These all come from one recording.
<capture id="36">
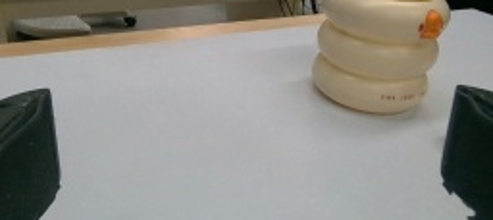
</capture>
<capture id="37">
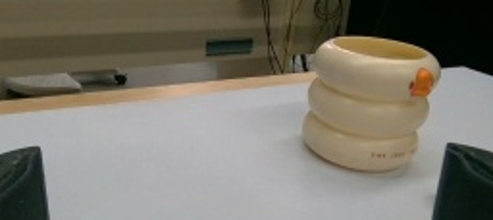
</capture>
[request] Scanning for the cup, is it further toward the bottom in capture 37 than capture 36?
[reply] yes
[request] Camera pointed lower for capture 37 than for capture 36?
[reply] no
